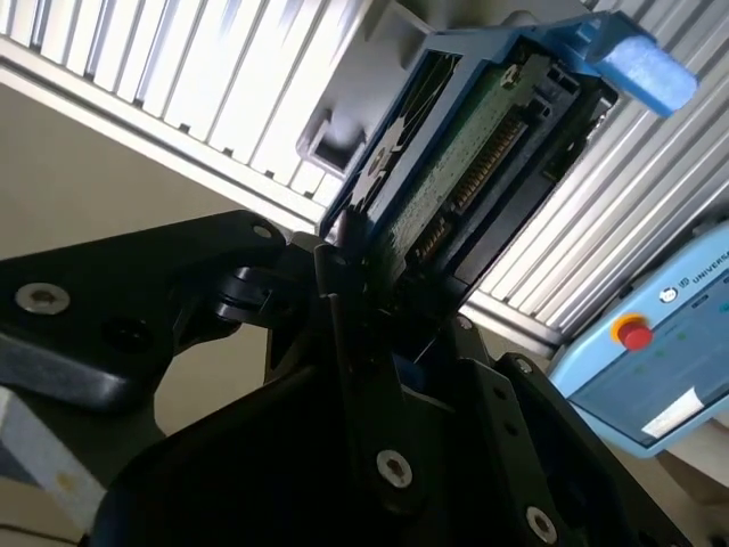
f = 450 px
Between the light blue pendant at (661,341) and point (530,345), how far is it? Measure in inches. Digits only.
5

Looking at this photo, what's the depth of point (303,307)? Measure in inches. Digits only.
4

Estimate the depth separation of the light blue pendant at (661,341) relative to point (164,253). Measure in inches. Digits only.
16

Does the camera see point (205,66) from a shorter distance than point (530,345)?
Yes.

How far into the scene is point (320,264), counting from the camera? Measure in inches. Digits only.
4

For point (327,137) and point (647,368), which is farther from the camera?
point (647,368)

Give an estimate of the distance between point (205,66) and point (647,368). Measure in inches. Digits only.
21

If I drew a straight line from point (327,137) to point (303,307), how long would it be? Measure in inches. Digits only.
12

